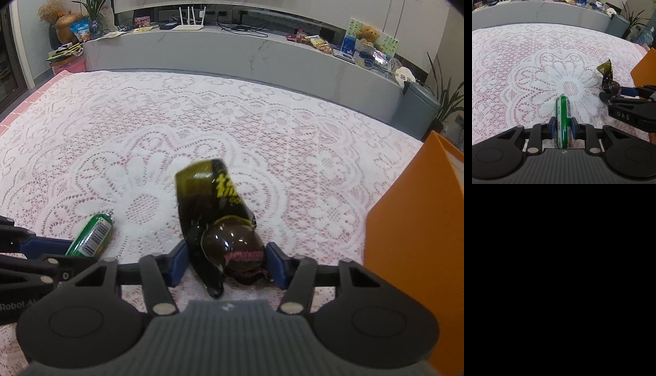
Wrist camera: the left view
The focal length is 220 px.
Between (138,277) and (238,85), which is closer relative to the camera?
(138,277)

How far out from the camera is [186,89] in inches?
12.57

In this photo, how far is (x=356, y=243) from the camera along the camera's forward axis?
0.172m

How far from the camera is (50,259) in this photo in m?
0.091

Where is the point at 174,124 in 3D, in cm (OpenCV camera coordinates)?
(-7.0, -9.0, 25.9)

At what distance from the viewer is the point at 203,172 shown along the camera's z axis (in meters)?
0.128

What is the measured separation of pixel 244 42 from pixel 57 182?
1286 millimetres

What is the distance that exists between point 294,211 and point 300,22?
1.569m

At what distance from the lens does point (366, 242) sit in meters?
0.171

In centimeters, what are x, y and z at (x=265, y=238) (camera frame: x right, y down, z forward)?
(2.9, 3.6, 17.3)

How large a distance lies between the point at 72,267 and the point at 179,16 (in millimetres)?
1705

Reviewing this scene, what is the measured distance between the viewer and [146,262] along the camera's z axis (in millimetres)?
87

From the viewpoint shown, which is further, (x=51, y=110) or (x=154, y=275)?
(x=51, y=110)

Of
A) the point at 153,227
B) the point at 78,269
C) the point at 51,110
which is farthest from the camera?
the point at 51,110

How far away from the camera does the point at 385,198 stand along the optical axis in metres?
0.160

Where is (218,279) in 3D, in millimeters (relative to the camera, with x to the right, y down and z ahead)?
(-7, 53, 129)

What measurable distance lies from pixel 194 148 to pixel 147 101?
0.140 metres

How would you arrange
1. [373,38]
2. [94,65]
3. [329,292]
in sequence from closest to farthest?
[329,292] → [373,38] → [94,65]

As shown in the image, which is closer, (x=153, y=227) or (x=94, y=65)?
(x=153, y=227)

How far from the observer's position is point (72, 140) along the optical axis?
235mm

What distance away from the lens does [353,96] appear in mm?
1110

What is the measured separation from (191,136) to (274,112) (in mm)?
128

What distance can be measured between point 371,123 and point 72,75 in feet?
2.325
